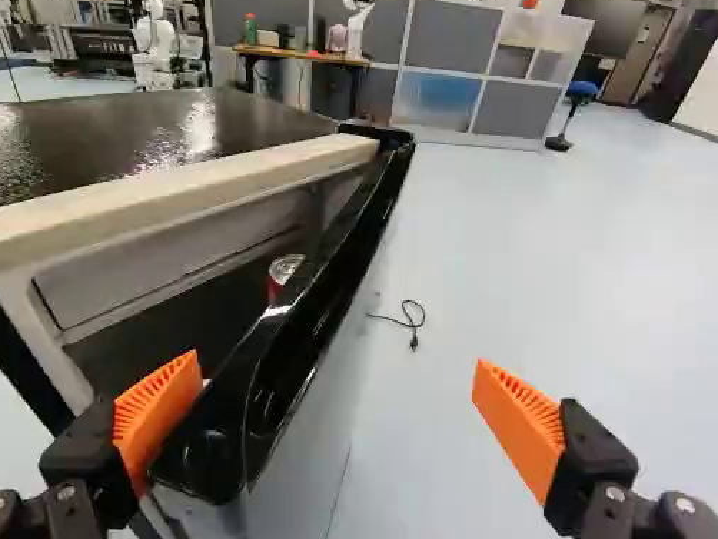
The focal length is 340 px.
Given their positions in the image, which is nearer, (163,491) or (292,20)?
(163,491)

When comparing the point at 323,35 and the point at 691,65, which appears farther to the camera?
the point at 691,65

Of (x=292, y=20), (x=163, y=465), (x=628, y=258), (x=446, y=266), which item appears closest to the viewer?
(x=163, y=465)

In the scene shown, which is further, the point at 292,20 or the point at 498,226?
the point at 292,20

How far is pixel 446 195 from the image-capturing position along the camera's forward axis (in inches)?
101.40

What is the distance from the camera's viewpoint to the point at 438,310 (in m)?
1.454

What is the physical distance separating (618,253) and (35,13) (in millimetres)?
8592

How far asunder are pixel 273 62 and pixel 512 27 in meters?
2.196

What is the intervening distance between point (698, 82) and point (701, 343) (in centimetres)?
734.9

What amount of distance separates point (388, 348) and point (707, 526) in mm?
1161

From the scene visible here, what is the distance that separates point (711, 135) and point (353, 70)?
21.937 ft

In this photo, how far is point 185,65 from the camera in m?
2.518

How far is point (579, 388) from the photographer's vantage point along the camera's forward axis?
3.954ft

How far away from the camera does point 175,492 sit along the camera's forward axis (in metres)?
0.119

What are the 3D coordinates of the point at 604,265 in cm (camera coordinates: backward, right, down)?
(-198.8, 138.2, -2.0)

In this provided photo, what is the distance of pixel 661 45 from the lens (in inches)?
273.36

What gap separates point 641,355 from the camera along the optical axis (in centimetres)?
139.5

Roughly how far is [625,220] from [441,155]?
161.7 cm

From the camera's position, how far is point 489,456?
942mm

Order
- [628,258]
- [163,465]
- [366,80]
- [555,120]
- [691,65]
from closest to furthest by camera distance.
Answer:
[163,465]
[628,258]
[366,80]
[555,120]
[691,65]

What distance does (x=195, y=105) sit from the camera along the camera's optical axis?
0.507 m

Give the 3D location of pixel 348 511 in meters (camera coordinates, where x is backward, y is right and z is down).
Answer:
(-0.772, -0.025, 0.573)

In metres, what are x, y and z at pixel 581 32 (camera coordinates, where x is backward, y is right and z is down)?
(-3.357, 2.067, -2.207)
